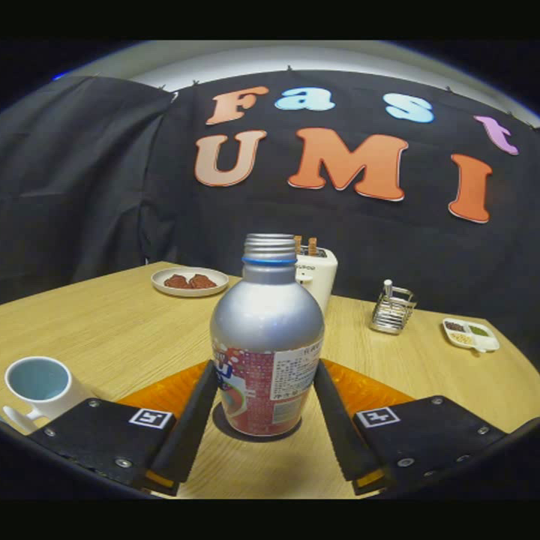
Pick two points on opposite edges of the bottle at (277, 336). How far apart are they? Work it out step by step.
Physical size ≈ 5.7 cm
Edge pixels: (211, 336), (322, 336)
Size in pixels = 322 - 211 = 111 px
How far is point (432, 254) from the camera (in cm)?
57.6
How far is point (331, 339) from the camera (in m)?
0.423
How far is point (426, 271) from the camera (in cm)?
59.3
